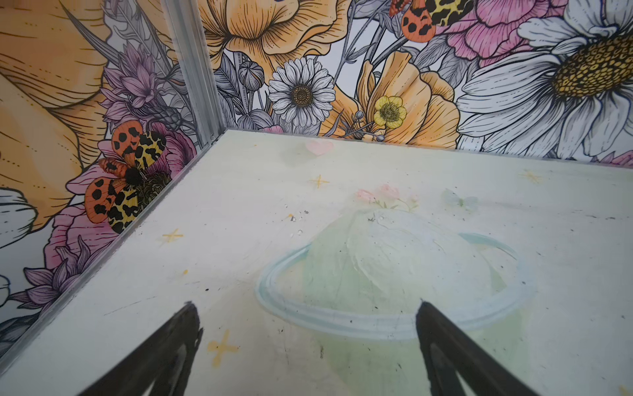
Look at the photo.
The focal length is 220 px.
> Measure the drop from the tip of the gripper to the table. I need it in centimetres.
about 10.4cm
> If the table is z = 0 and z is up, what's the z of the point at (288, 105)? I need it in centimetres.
about 3.9cm
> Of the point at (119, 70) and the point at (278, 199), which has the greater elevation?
the point at (119, 70)
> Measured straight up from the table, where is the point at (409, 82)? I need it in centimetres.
about 9.2cm
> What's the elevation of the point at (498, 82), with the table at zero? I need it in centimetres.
about 10.1cm
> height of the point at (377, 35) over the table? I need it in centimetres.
about 15.4cm
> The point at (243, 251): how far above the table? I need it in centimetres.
about 0.0cm
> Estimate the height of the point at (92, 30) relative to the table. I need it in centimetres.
about 17.0cm
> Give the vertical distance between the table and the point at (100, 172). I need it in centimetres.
about 3.9cm
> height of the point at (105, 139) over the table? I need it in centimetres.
about 6.8cm
